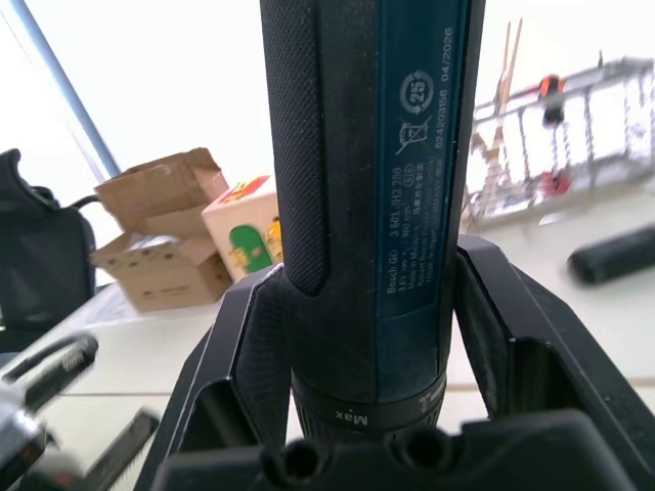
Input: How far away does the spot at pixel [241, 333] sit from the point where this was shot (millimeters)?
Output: 70 mm
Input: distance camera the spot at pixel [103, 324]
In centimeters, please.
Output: 58.9 cm
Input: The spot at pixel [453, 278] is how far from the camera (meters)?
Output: 0.081 m
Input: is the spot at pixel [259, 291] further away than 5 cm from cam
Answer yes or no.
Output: yes
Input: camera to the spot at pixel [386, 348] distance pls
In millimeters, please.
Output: 78 mm
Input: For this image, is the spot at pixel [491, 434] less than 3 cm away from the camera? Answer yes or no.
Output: no
